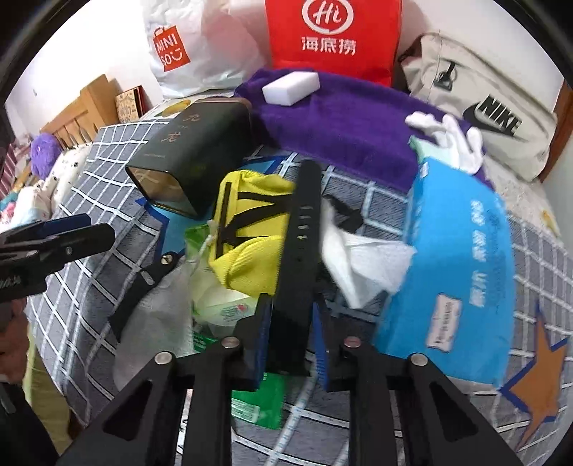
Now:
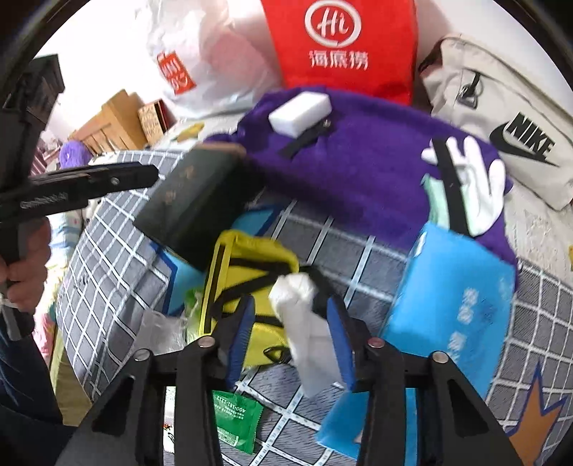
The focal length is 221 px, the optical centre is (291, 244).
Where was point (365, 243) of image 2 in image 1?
[366, 185]
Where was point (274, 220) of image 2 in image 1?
[277, 167]
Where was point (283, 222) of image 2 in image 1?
[285, 168]
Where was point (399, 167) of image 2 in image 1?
[386, 132]
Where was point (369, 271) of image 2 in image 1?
[375, 209]
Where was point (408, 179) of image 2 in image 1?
[395, 141]
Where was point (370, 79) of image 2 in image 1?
[356, 63]
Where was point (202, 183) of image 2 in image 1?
[210, 123]
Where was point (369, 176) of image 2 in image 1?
[361, 137]
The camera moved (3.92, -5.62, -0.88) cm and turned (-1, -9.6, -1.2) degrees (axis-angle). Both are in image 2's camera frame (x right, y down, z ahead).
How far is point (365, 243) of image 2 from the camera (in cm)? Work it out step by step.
Match in image 1: (366, 185)
Lens distortion: too large to triangulate
Estimated depth ≈ 19.0 cm
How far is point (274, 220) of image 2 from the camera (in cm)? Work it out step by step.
Match in image 1: (277, 167)
Lens distortion: small
With the camera's turn undone = (277, 167) rotated by (1, 9.6, 1.2) degrees = (316, 162)
Parallax in y = 162 − 220 = -58 px
Pixels from centre = 162 − 244 = -82 px
Depth = (focal length × move down − pixels from centre × move ahead) / parallax = (221 × (-5.62) − (-82) × (-0.88)) / (-58) = (-1242.02 − 72.16) / (-58) = -1314.18 / (-58) = 22.7 cm
